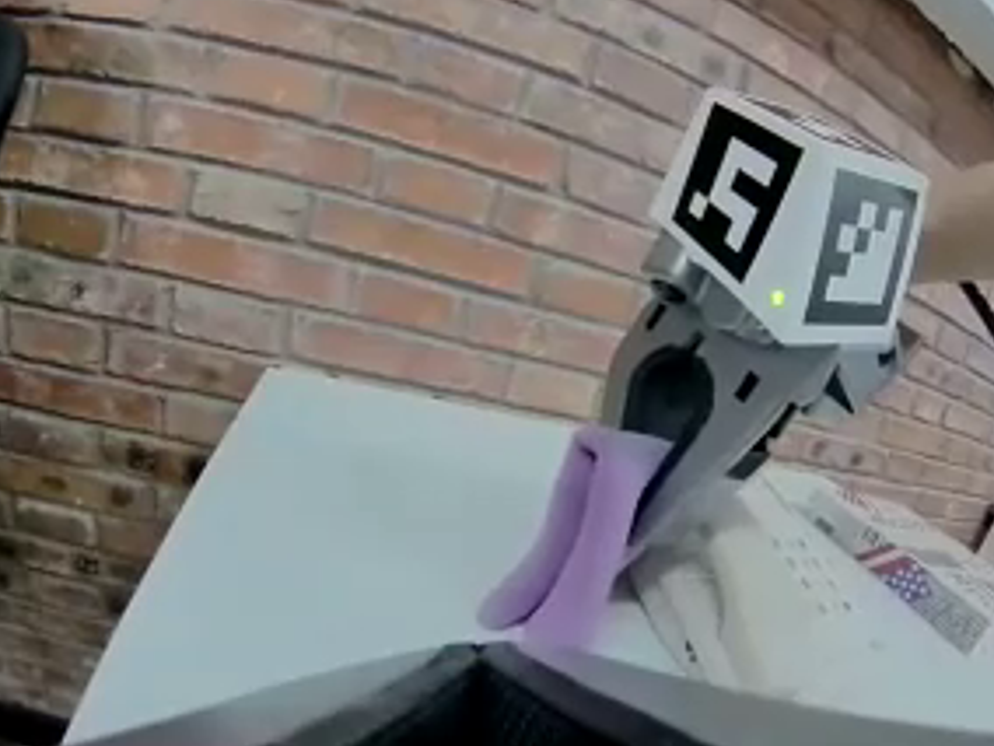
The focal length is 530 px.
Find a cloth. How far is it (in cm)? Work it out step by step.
Location: (579, 541)
Endpoints: (543, 521), (629, 561)
Size in the image = sqrt((629 - 543)^2 + (561 - 521)^2) = 95 px
True size: about 4.3 cm
Depth = focal length * true size / size in the image = 530 * 4.3 / 95 = 24.0 cm
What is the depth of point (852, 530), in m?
0.48
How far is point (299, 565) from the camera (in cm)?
26.1
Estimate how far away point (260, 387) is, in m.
0.47
